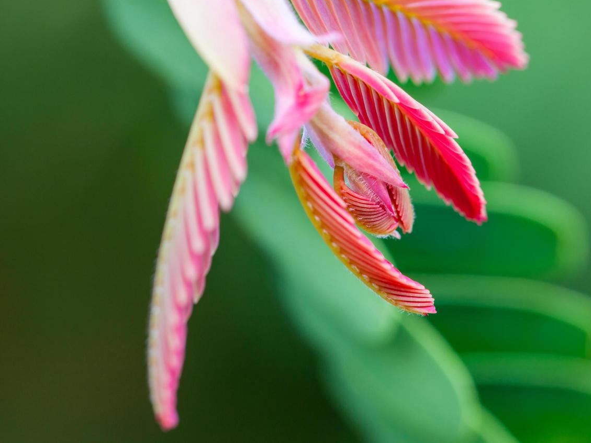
The picture puts the blurred green leaf at <308, 257> at a depth of 7.2 cm.
The picture puts the green leaf at <496, 241> at a depth of 8.4 cm.
To fit around the green leaf at <496, 241>, the fingers should spread 0.7 cm.
